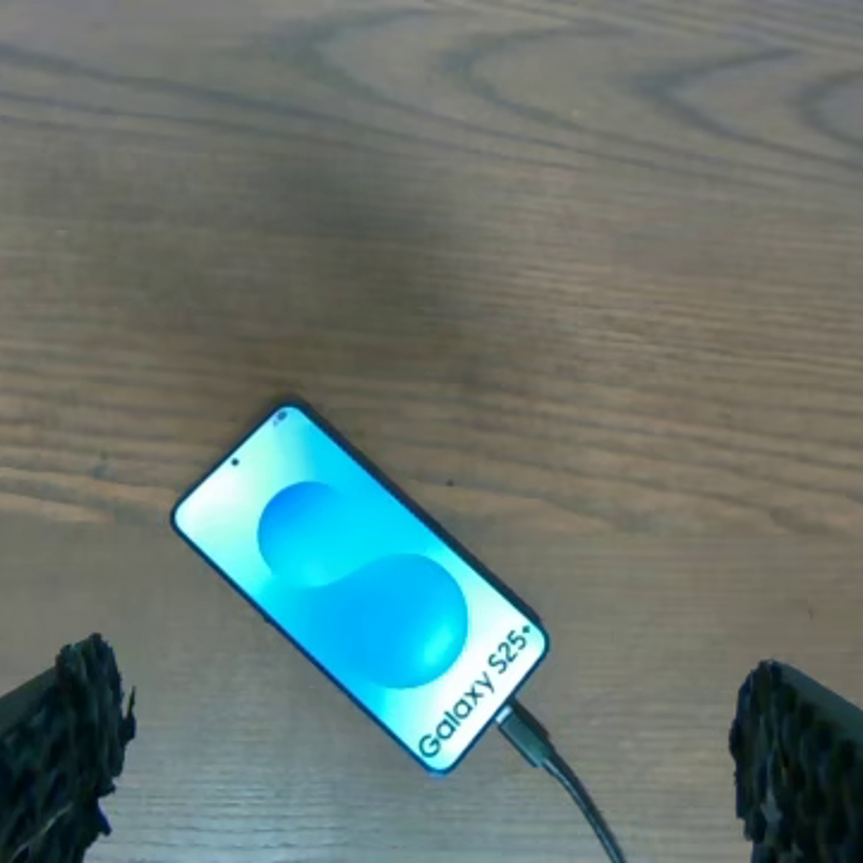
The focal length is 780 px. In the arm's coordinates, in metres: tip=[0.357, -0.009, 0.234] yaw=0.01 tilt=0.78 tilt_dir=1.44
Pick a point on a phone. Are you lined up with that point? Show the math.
Phone: pixel (401, 614)
Going straight down, the gripper lands at: (343, 693)
Offset right in the image ≈ 0.023 m
Offset up in the image ≈ 0.032 m
Image right, in the arm's axes = (cos(yaw), sin(yaw)) = (cos(0.01), sin(0.01)) = (1.000, 0.010)
Image up, in the arm's axes = (-sin(yaw), cos(yaw)) = (-0.010, 1.000)
Move = offset right · image right + offset up · image up = 0.023 · (1.000, 0.010) + 0.032 · (-0.010, 1.000) = (0.023, 0.032) m
Goal = tip + move = (0.357, -0.009) + (0.023, 0.032) = (0.380, 0.023) m
Distance to move = √(0.023² + 0.032²) = 0.039 m
Lined up (within 0.02 m)? 0.039 ≥ 0.02, so no
